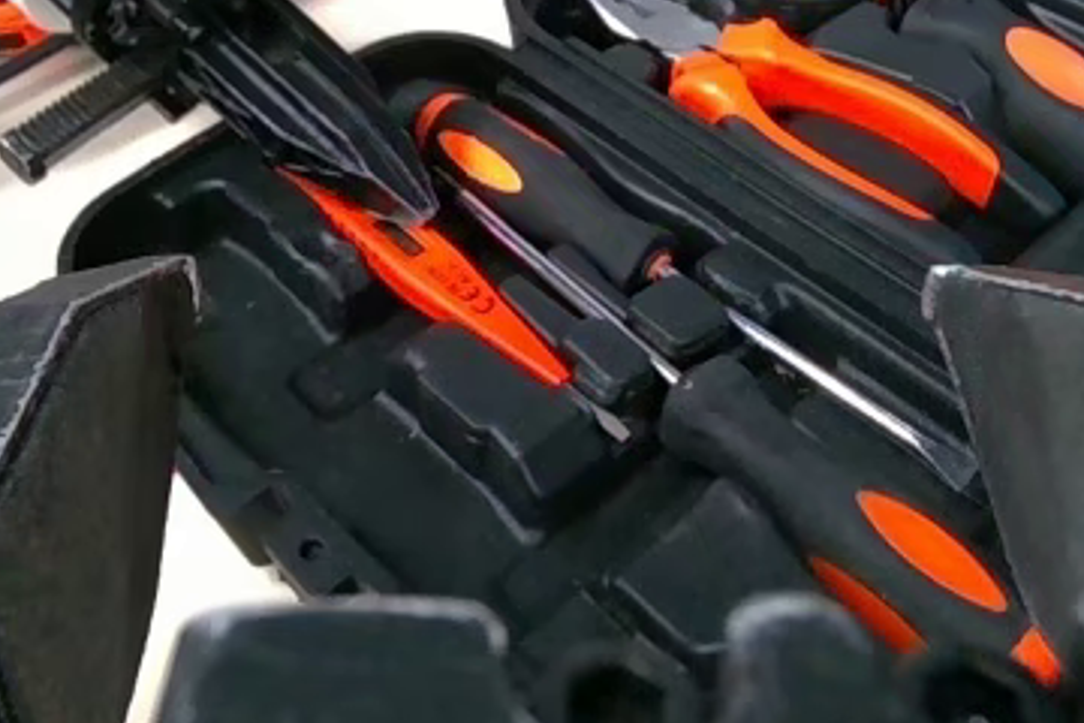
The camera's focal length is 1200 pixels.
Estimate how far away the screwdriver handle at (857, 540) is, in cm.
24.2
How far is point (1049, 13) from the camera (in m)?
0.338
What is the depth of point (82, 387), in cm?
7.3
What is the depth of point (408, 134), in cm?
30.8
